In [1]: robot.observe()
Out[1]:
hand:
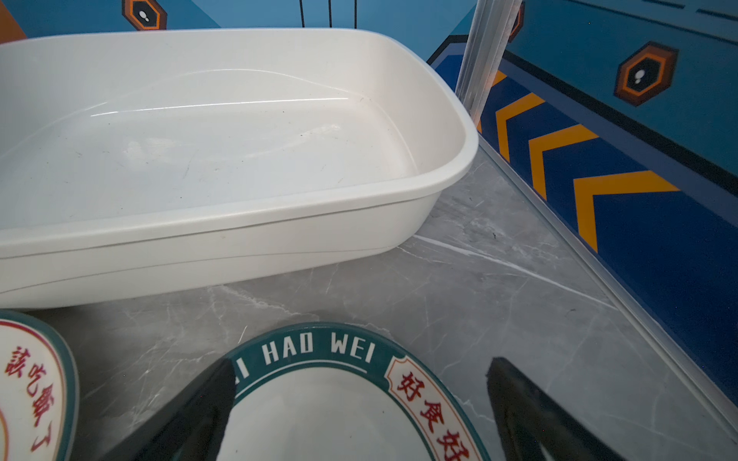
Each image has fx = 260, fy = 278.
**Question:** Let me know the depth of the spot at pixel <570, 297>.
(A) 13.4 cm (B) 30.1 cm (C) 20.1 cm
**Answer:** (C)

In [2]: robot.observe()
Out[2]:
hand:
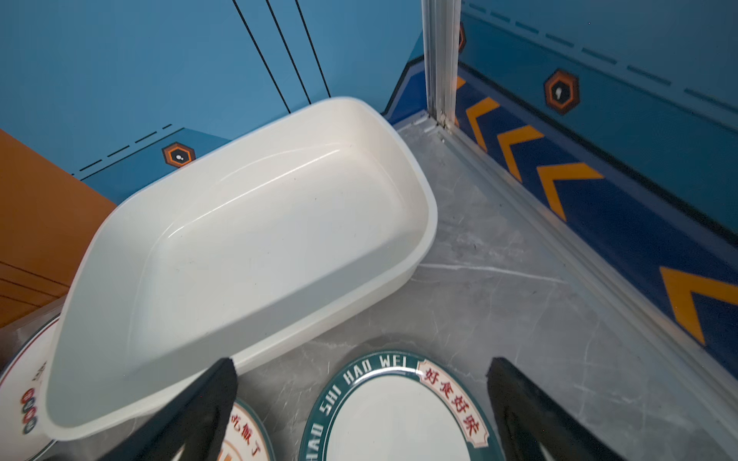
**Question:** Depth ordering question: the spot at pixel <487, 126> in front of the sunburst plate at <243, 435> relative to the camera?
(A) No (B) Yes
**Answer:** (A)

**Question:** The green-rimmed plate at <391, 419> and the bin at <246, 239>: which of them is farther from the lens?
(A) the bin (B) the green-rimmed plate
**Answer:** (A)

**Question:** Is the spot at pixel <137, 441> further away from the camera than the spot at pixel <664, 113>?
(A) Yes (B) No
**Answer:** (B)

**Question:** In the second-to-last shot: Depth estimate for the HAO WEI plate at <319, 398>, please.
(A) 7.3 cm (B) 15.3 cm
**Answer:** (B)

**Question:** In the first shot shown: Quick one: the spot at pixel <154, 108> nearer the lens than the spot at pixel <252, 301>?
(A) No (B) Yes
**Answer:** (A)

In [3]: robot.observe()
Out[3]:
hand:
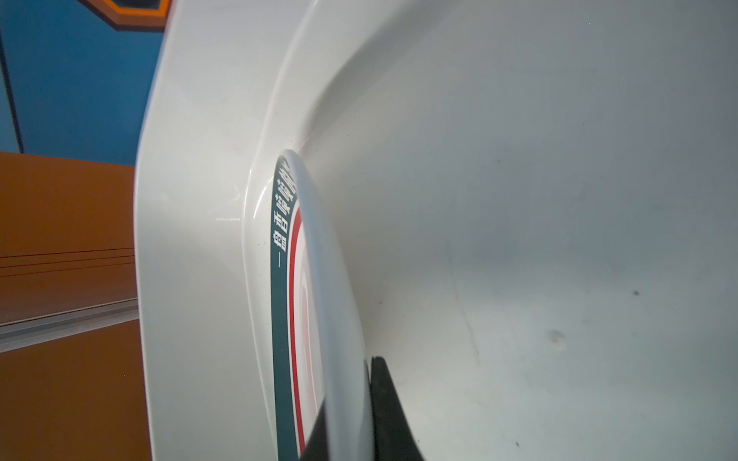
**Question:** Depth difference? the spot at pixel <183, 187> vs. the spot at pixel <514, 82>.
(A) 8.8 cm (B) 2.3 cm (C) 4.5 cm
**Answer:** (A)

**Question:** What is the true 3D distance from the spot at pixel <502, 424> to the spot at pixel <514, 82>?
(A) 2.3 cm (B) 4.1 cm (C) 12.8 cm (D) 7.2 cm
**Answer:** (C)

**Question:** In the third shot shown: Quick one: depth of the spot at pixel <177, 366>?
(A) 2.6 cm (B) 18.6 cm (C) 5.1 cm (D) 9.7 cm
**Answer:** (B)

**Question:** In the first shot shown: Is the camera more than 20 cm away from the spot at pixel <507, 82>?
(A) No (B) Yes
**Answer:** (B)

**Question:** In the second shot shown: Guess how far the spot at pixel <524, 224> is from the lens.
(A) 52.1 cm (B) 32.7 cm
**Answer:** (B)

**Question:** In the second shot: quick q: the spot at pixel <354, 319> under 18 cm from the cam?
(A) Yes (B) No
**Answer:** (B)

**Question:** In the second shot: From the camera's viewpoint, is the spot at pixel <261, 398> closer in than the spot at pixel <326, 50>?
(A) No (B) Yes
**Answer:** (B)

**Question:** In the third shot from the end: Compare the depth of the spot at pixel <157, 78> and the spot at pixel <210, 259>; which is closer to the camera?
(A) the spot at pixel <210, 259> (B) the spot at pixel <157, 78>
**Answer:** (A)

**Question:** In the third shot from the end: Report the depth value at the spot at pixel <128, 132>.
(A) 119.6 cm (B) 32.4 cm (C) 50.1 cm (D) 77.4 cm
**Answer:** (B)

